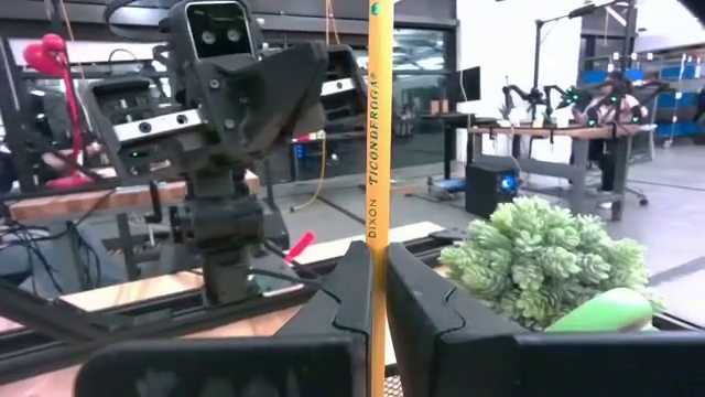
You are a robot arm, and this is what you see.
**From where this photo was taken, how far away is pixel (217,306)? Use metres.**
Its depth is about 0.40 m.

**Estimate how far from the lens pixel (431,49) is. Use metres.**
Its depth is about 5.21 m.

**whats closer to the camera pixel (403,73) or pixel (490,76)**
The closer one is pixel (490,76).

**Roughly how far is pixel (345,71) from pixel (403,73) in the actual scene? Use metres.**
5.19 m or so.

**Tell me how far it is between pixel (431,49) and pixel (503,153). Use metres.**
That's roughly 2.32 m.

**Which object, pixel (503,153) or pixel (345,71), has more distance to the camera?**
Pixel (503,153), by depth.

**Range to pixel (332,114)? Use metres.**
Around 0.27 m.

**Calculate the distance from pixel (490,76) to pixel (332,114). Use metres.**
About 4.24 m.

